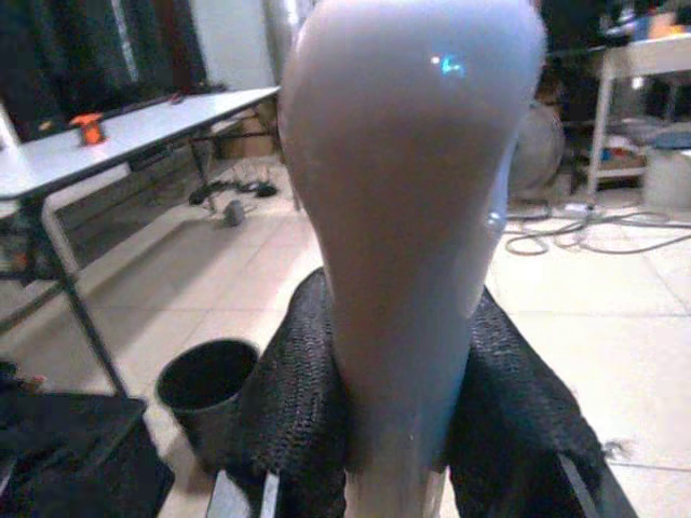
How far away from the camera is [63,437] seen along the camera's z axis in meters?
0.84

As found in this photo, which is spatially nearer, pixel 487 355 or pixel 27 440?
pixel 487 355

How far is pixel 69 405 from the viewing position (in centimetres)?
93.5

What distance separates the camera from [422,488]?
0.238 feet

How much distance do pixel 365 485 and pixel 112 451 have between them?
0.92 metres

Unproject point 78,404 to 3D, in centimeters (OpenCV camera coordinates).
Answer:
(-57.3, 30.6, 93.7)

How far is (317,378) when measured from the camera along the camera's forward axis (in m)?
0.06

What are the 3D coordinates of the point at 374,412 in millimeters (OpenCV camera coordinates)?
(4, 22, 64)

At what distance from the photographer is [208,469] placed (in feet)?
3.19

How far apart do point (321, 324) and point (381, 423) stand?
17 millimetres

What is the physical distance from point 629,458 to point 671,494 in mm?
83

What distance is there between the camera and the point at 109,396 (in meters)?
0.95

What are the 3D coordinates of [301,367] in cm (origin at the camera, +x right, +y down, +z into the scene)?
(-0.7, 1.6, 6.4)

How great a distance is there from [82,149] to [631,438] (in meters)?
1.56

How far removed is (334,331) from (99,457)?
3.045 ft

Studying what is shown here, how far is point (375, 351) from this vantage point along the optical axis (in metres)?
0.06

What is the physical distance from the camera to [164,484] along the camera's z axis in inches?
37.66

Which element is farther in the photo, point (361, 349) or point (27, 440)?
point (27, 440)

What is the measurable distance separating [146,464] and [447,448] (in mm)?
1017

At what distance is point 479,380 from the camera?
0.216 ft
